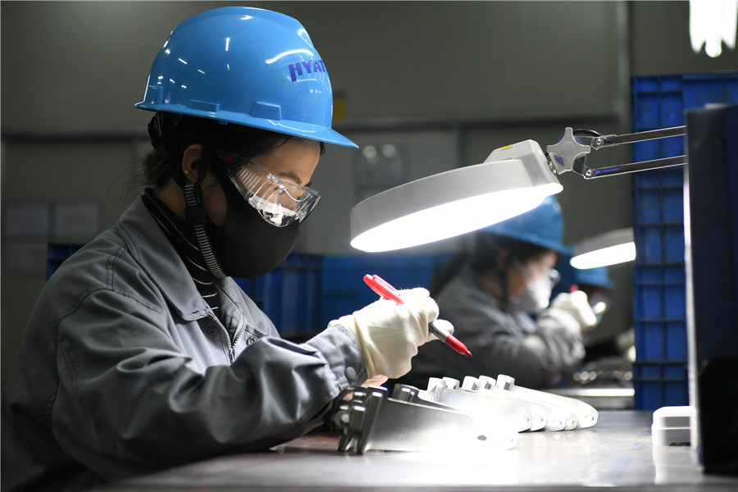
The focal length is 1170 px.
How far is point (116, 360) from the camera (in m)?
1.198
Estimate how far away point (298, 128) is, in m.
1.440
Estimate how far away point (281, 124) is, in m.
1.427
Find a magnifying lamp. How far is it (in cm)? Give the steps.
Position in the image: (488, 190)
Opposite edges: (353, 232), (685, 126)
Apparent size = √((685 - 353)² + (232 - 126)²) = 349 px
Actual size ≈ 37.8 cm
Distance = focal length · actual size / apparent size = 1170 · 37.8 / 349 = 126.7 cm
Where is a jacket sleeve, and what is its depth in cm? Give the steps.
Position in the image: (175, 399)
Opposite edges: (57, 389), (360, 382)
Apparent size = √((360 - 57)² + (389 - 382)²) = 303 px
Actual size ≈ 31.3 cm
Distance = focal length · actual size / apparent size = 1170 · 31.3 / 303 = 120.9 cm
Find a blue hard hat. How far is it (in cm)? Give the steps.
Position in the image: (244, 74)
Opposite edges: (157, 54), (331, 95)
Apparent size = √((331 - 157)² + (95 - 54)²) = 179 px
Actual size ≈ 22.0 cm
Distance = focal length · actual size / apparent size = 1170 · 22.0 / 179 = 143.8 cm
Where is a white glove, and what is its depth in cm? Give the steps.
Position in the image: (391, 331)
Opposite edges: (362, 355), (431, 298)
Apparent size = √((431 - 362)² + (355 - 298)²) = 89 px
Actual size ≈ 10.0 cm
Distance = focal length · actual size / apparent size = 1170 · 10.0 / 89 = 131.5 cm
